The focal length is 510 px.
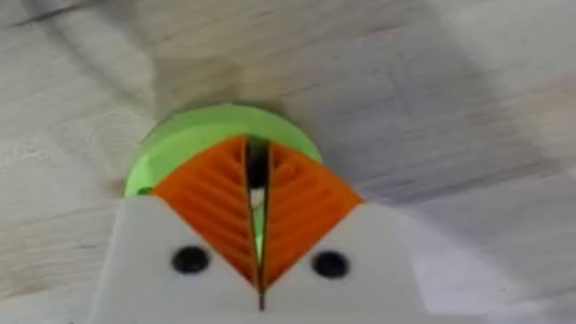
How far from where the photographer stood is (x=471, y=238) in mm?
267

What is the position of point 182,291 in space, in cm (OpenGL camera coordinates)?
(-2.4, -2.9, -11.5)

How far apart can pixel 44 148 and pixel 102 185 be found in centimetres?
3.1

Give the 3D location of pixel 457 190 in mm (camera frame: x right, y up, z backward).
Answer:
(79, -13, -248)

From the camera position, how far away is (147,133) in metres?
0.219

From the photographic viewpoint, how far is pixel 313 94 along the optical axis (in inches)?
8.38

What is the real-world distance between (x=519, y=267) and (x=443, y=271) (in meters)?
0.039

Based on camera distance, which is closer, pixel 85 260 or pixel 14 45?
pixel 14 45

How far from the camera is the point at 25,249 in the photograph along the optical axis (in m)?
0.254

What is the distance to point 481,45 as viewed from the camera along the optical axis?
0.205m

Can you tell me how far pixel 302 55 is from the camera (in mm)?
202

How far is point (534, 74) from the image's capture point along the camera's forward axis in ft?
0.704

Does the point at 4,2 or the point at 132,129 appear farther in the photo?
the point at 132,129

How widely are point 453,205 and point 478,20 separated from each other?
0.093 meters

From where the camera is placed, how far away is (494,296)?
294mm

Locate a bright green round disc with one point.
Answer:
[213, 133]

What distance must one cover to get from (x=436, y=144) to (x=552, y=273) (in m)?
0.112
